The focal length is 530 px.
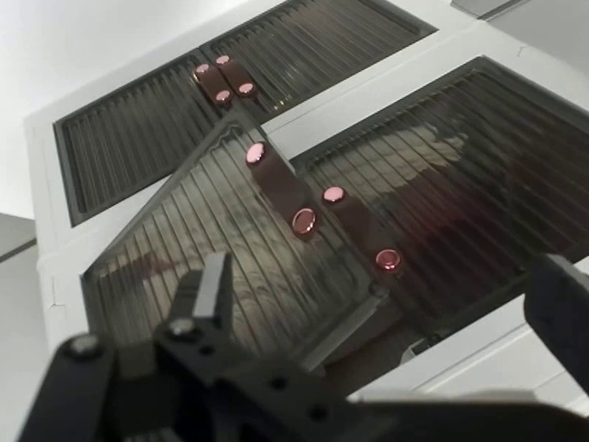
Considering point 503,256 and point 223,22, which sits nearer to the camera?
point 503,256

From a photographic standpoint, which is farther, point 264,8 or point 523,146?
point 264,8

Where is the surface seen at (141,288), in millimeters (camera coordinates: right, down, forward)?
(-123, 54, 425)

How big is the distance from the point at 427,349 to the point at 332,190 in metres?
0.140

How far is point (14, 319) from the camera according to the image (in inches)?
34.14

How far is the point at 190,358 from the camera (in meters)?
0.105

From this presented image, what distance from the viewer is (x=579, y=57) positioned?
92.8 cm

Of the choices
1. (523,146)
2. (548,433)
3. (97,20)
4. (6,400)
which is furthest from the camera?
(6,400)

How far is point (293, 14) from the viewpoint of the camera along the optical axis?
655 mm

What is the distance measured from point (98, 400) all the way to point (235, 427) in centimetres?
2.4

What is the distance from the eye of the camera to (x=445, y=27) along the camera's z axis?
51.5cm

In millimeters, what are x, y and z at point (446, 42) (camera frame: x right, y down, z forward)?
(141, -166, 502)

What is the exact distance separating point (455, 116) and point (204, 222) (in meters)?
0.229

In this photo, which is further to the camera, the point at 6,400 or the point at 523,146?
the point at 6,400

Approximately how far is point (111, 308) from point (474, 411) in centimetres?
36.7

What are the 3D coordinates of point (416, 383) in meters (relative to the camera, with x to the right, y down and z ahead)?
(0.071, 0.095, 0.316)

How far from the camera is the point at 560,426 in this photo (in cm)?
9.2

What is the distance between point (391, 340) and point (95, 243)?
27.1cm

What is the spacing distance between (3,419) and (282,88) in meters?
0.611

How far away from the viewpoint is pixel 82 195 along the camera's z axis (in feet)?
1.701

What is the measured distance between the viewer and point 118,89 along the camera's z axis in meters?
0.640

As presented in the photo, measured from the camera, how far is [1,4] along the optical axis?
0.576 metres

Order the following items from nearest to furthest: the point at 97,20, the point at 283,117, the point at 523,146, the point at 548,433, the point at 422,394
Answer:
the point at 548,433 < the point at 422,394 < the point at 523,146 < the point at 283,117 < the point at 97,20
